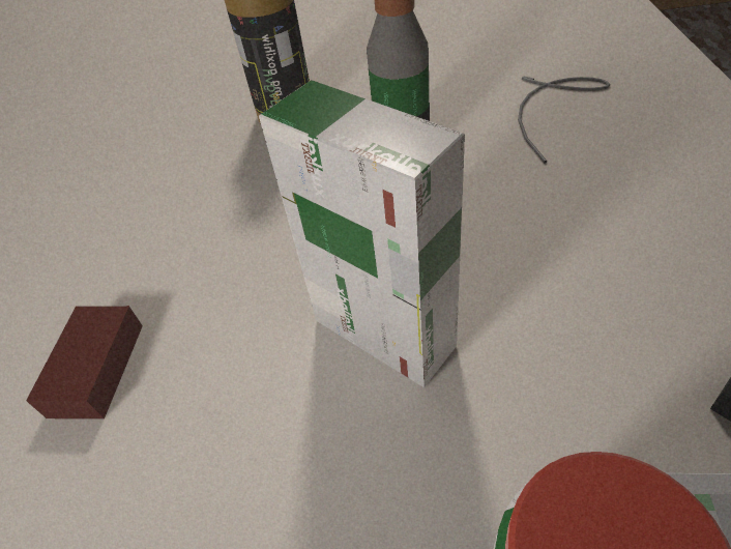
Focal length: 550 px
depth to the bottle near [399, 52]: 41.4cm
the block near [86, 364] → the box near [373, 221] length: 21.9cm
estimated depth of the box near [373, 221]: 25.8cm
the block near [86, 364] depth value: 35.4cm
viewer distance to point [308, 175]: 26.9cm
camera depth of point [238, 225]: 46.1cm
